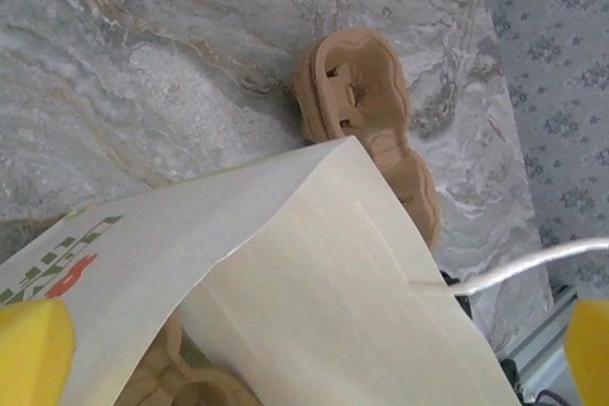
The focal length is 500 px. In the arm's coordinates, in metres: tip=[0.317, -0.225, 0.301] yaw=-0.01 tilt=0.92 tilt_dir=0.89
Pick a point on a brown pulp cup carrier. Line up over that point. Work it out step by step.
Brown pulp cup carrier: at (349, 77)
Going straight down, the gripper lands at: (32, 278)
Gap right in the picture ~ 0.245 m
Gap up in the picture ~ 0.181 m
Picture right, in the arm's axes = (cos(yaw), sin(yaw)) = (cos(-0.01), sin(-0.01)) = (1.000, -0.010)
Picture up, in the arm's axes = (-sin(yaw), cos(yaw)) = (0.010, 1.000)
Move = gap right * picture right + gap up * picture up = 0.245 * (1.000, -0.010) + 0.181 * (0.010, 1.000) = (0.247, 0.179) m
Goal = tip + move = (0.317, -0.225) + (0.247, 0.179) = (0.564, -0.046) m
Length of the move = sqrt(0.247**2 + 0.179**2) = 0.305 m
Already lined up (within 0.02 m)? 0.305 >= 0.02, so no
